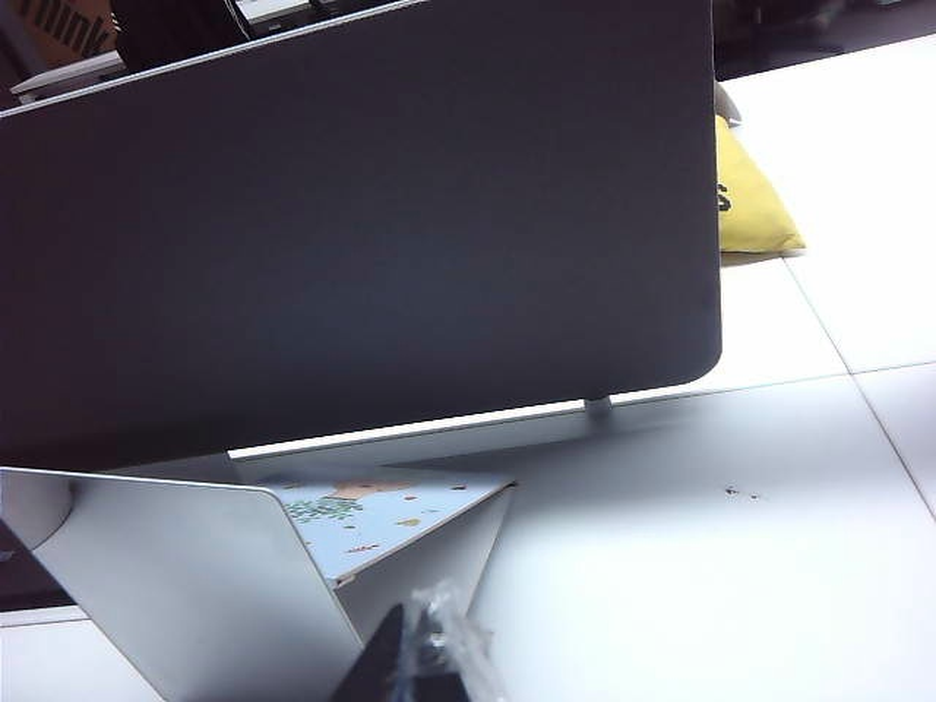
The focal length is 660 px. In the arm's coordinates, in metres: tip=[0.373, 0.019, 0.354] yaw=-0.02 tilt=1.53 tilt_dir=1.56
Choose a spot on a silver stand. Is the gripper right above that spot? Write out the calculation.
Silver stand: at (192, 587)
Spot straight below the gripper: below the picture
Offset right in the picture ~ -0.186 m
Offset up in the picture ~ 0.154 m
Picture right, in the arm's axes = (cos(yaw), sin(yaw)) = (cos(-0.02), sin(-0.02)) = (1.000, -0.020)
Picture up, in the arm's axes = (-sin(yaw), cos(yaw)) = (0.020, 1.000)
Move = offset right * picture right + offset up * picture up = -0.186 * (1.000, -0.020) + 0.154 * (0.020, 1.000) = (-0.183, 0.158) m
New position = tip + move = (0.373, 0.019) + (-0.183, 0.158) = (0.190, 0.177) m
Length of the move = sqrt((-0.183)**2 + 0.158**2) = 0.242 m
Lined up (within 0.02 m)? 0.242 >= 0.02, so no
